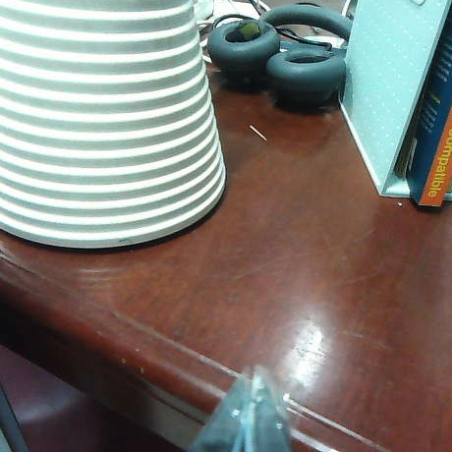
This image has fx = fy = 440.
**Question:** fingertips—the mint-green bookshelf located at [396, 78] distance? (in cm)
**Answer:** Around 30.3 cm to the mint-green bookshelf located at [396, 78].

